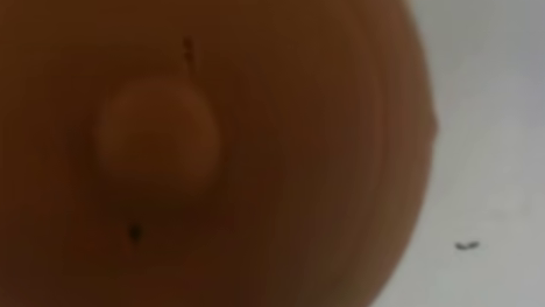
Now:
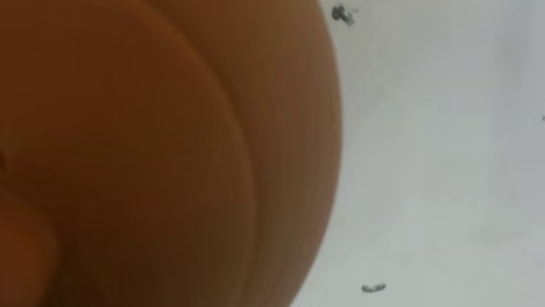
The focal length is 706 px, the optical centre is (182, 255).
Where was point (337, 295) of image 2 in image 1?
[432, 252]
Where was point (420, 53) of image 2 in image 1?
[522, 8]
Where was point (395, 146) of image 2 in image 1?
[495, 101]
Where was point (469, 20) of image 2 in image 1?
out of view
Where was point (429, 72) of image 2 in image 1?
[530, 27]
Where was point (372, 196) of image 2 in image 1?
[470, 151]
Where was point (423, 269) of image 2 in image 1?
[520, 226]
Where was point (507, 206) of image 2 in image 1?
out of view
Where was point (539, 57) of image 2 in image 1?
out of view
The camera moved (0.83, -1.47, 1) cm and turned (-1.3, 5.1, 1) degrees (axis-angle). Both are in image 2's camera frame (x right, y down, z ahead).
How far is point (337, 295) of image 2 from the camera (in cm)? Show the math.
Same point in image 1: (432, 252)
Lens distortion: small
Without the rotation = (432, 252) rotated by (1.3, -5.1, -1) degrees = (363, 233)
Parallax in y = 233 - 295 = -62 px
Pixels from centre = 233 - 255 = -22 px
Depth = (focal length × move down - pixels from centre × move ahead) / parallax = (706 × (-1.47) - (-22) × 1) / (-62) = (-1037.82 - (-22)) / (-62) = -1015.82 / (-62) = 16.4 cm
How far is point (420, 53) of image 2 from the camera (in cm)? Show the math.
Same point in image 1: (522, 8)
Lens distortion: small
Without the rotation = (522, 8) rotated by (1.3, -5.1, -1) degrees = (446, -6)
Parallax in y = -6 - 53 = -59 px
Pixels from centre = -6 - 255 = -261 px
Depth = (focal length × move down - pixels from centre × move ahead) / parallax = (706 × (-1.47) - (-261) × 1) / (-59) = (-1037.82 - (-261)) / (-59) = -776.82 / (-59) = 13.2 cm
